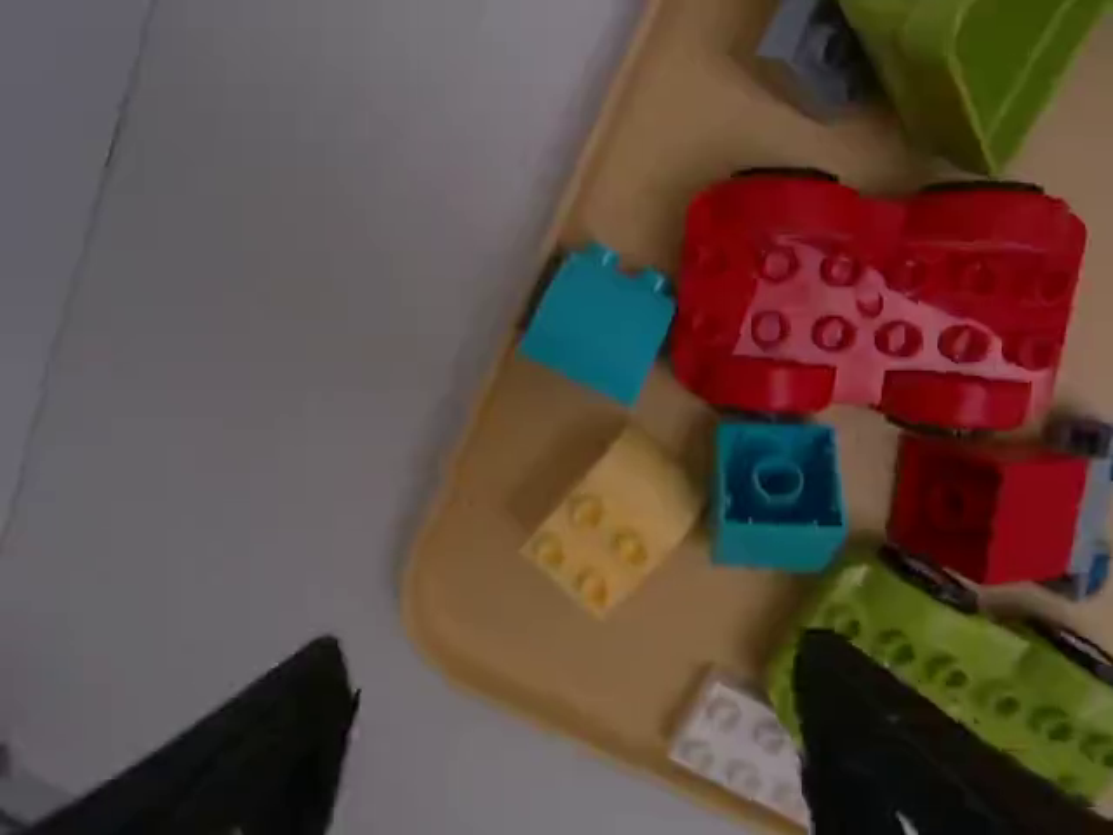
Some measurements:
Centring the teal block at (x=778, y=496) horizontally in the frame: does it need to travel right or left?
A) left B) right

A)

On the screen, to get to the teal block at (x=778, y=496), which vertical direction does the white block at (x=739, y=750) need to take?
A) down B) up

B)

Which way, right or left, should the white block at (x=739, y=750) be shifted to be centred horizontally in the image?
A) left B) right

A)

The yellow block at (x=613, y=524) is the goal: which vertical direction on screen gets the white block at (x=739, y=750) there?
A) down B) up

B)

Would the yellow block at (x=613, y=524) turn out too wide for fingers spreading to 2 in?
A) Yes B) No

B)

